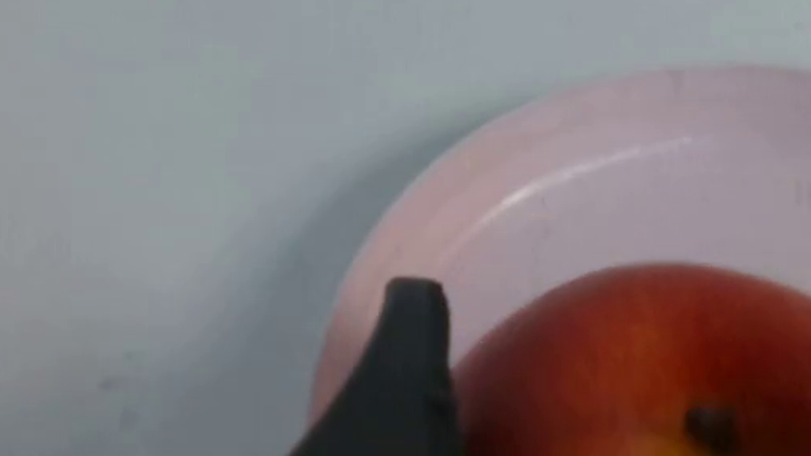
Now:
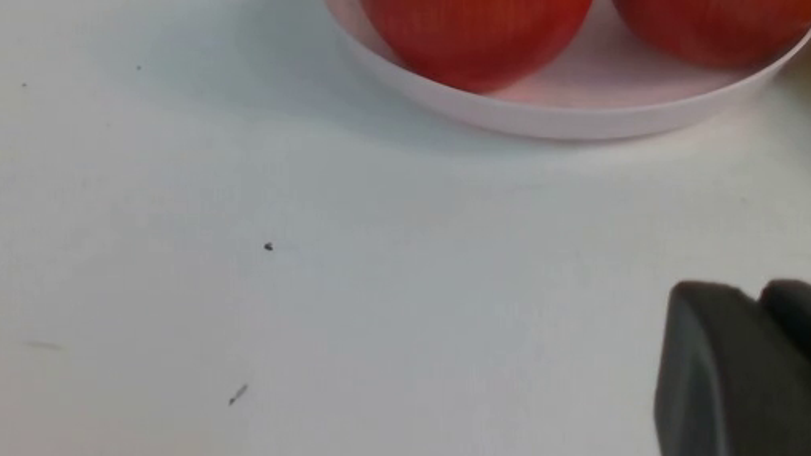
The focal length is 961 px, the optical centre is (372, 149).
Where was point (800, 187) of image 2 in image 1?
out of view
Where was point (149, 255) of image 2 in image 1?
out of view
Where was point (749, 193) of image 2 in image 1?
out of view
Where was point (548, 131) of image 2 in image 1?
out of view
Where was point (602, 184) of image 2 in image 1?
out of view
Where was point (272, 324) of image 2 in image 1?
out of view
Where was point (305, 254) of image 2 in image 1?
out of view
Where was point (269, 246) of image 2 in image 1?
out of view
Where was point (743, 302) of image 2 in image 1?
on the gripper
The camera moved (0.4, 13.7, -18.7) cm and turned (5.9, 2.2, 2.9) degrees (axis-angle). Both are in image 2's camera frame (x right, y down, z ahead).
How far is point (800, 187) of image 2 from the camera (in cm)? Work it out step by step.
Same point in image 1: out of view, so can't triangulate
Estimated depth ≈ 29.1 cm
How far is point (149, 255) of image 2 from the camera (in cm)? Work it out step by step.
Same point in image 1: out of view, so can't triangulate
Estimated depth ≈ 28.8 cm
